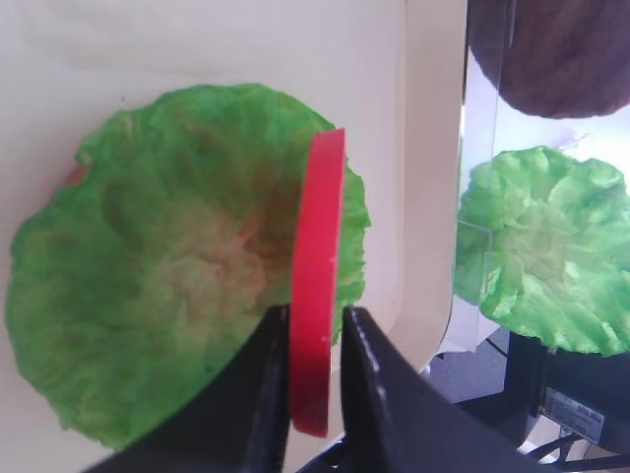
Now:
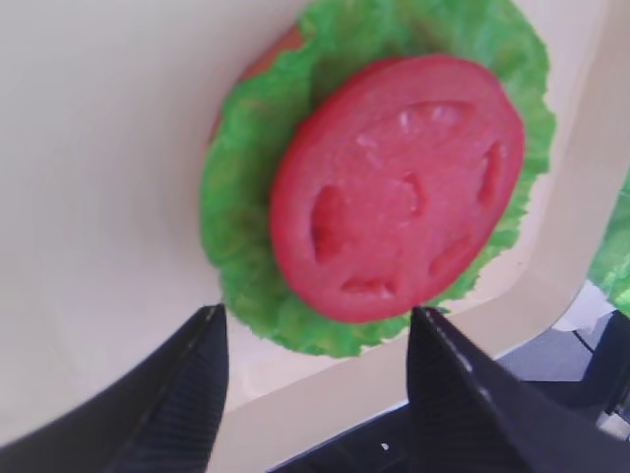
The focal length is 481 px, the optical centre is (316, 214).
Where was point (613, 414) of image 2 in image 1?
[539, 416]
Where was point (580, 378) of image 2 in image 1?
[502, 389]
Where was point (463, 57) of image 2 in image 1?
[255, 151]
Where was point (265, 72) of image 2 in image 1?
[51, 205]
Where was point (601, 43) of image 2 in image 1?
[407, 103]
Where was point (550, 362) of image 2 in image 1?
[471, 378]
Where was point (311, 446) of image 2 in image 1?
out of view
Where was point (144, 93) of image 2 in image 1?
out of view
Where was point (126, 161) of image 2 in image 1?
out of view
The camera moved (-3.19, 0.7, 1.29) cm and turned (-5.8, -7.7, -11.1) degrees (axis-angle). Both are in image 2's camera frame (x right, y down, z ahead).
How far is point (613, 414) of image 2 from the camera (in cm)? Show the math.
Same point in image 1: (539, 416)
Lens distortion: small
Without the rotation = (539, 416) rotated by (5.8, 7.7, 11.1) degrees = (570, 418)
Disparity in x = 570 - 613 = -43 px
Pixels from centre = 570 - 316 = 254 px
Depth = (focal length * move right - pixels from centre * move ahead) / disparity = (481 * (-3.19) - 254 * 1.29) / (-43) = (-1534.39 - 327.66) / (-43) = -1862.05 / (-43) = 43.3 cm
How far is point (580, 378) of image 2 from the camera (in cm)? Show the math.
Same point in image 1: (502, 389)
Lens distortion: small
Without the rotation = (502, 389) rotated by (5.8, 7.7, 11.1) degrees = (538, 383)
Disparity in x = 538 - 580 = -42 px
Pixels from centre = 538 - 316 = 222 px
Depth = (focal length * move right - pixels from centre * move ahead) / disparity = (481 * (-3.19) - 222 * 1.29) / (-42) = (-1534.39 - 286.38) / (-42) = -1820.77 / (-42) = 43.4 cm
